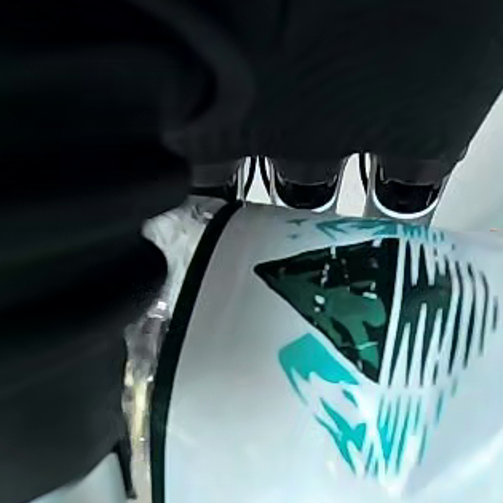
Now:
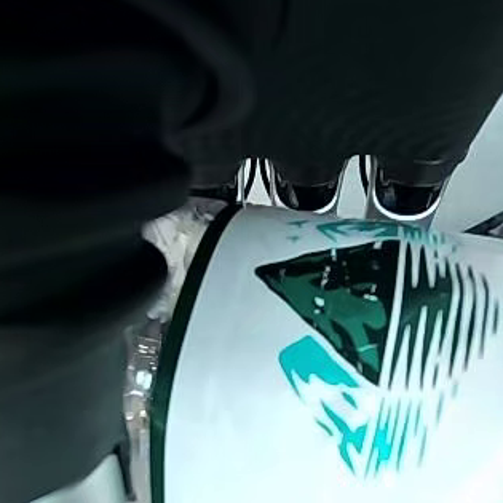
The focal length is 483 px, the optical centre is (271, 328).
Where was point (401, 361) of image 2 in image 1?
moved
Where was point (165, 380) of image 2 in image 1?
moved
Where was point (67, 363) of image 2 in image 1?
on the gripper
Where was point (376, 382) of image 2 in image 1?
moved
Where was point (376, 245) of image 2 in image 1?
on the gripper
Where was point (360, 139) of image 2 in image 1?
on the gripper
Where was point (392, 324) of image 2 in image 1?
moved
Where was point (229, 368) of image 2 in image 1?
moved
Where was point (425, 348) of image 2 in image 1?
moved
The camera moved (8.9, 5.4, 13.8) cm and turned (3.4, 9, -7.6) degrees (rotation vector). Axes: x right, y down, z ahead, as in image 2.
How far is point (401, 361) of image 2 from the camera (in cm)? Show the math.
Same point in image 1: it moved, so can't triangulate
Depth ~ 8.1 cm
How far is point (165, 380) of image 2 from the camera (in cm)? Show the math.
Same point in image 1: it moved, so can't triangulate
Depth ~ 8.5 cm
